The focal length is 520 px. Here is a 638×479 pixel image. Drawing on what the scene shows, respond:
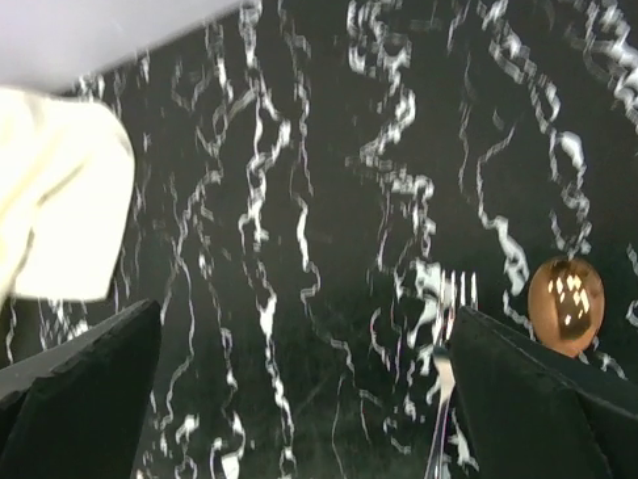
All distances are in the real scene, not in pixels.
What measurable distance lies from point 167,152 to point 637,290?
40.4 centimetres

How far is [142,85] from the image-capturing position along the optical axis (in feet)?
1.82

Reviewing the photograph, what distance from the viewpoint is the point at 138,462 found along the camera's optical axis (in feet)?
1.25

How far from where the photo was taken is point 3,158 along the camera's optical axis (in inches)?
23.10

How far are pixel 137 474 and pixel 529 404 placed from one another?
14.35 inches

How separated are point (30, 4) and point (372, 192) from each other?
403mm

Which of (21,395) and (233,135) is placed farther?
(233,135)

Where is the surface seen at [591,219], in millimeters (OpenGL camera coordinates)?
(170, 12, -325)

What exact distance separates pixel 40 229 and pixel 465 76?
43.9 centimetres

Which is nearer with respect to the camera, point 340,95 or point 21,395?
point 21,395

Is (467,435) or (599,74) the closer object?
(467,435)

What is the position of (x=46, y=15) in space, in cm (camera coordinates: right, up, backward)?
(-28.1, 23.1, -52.1)

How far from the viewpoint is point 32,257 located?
0.51 m

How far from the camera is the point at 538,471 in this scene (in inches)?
3.61

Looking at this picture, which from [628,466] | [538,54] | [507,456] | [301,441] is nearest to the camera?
[628,466]

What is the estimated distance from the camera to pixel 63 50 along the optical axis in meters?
0.56

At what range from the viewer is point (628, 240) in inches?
12.29

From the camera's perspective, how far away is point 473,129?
38.0 centimetres

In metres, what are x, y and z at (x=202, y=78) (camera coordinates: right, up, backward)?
(-0.118, 0.163, -0.520)

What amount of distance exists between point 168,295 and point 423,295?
21.5 centimetres

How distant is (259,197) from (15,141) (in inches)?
13.75

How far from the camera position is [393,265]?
0.36m

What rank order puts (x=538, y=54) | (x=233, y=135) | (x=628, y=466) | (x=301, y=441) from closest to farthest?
(x=628, y=466) < (x=301, y=441) < (x=538, y=54) < (x=233, y=135)
